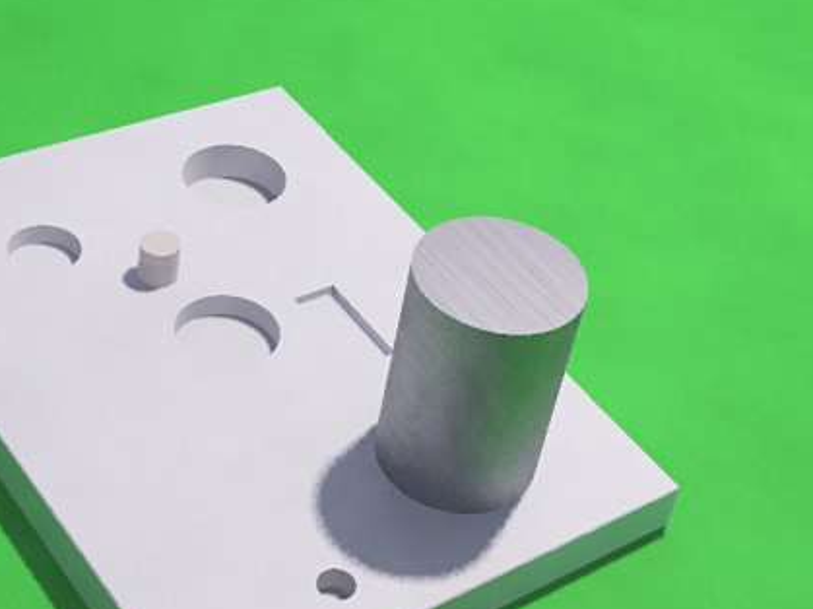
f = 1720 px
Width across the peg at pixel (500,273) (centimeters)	4.5
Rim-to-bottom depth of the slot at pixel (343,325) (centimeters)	0.3
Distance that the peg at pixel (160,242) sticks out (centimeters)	1.2
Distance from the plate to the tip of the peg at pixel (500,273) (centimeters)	6.5
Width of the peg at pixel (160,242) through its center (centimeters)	1.2
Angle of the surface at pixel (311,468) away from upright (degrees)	90
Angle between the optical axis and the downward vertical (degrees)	49
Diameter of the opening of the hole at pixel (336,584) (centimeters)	1.0
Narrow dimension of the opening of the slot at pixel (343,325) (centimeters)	1.4
